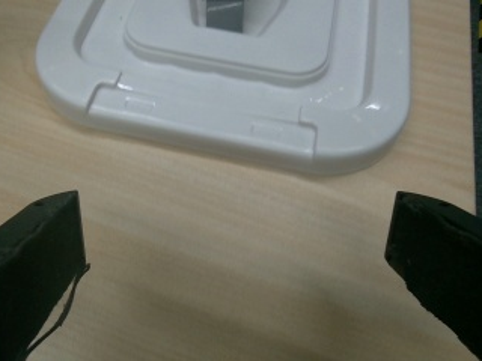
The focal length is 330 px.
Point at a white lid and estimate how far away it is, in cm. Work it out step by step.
Position in the image: (226, 113)
Edge pixels: (45, 87), (408, 87)
Span in pixels = 408 − 45 = 363 px
Actual span ≈ 15.5 cm
Depth = focal length × actual span / span in pixels = 330 × 15.5 / 363 = 14.1 cm
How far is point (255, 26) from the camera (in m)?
0.166
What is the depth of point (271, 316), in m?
0.111
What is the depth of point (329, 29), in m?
0.162
